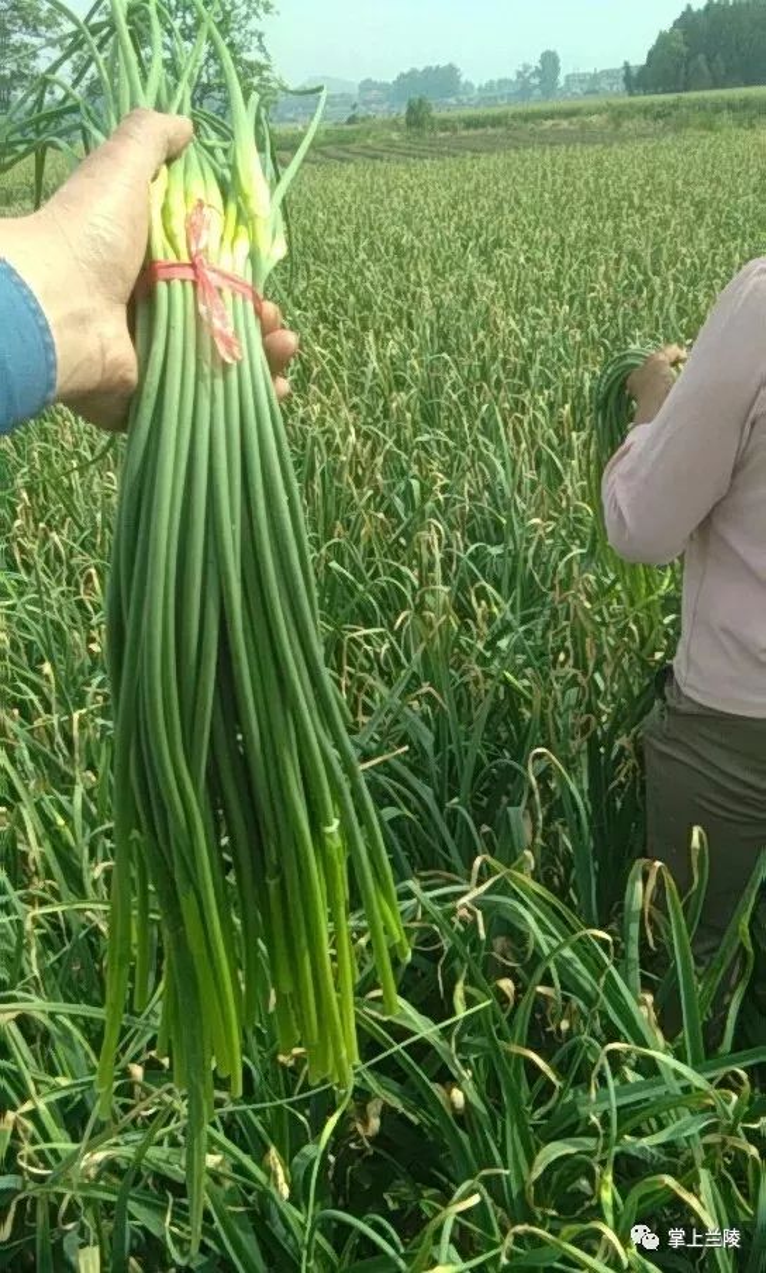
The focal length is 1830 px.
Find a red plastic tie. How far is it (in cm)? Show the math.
Pixel: (204, 283)
Opposite edges: (186, 218), (241, 358)
Span in pixels = √((241 − 186)² + (358 − 218)²) = 150 px
Actual span ≈ 8.5 cm
Distance = focal length × actual span ÷ span in pixels = 1830 × 8.5 ÷ 150 = 103.7 cm
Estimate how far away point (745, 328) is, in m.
1.270
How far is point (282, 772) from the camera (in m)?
1.054
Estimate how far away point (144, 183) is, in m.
1.052
